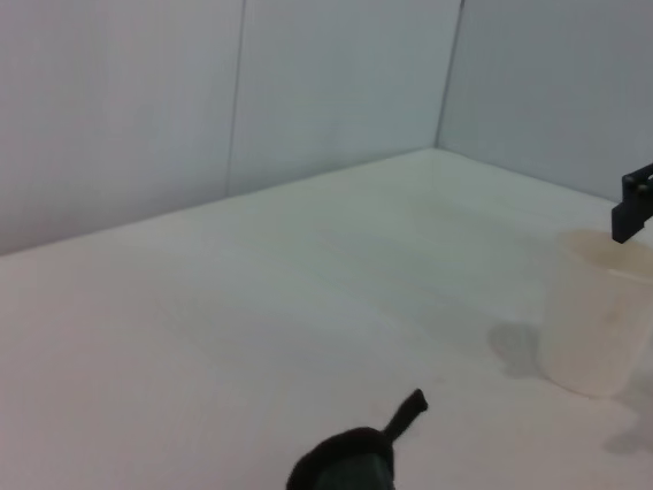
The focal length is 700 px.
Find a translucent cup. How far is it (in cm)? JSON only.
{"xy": [612, 289], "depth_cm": 37.5}
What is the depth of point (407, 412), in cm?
35.7
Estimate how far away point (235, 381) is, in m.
0.354
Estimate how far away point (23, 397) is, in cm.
31.4
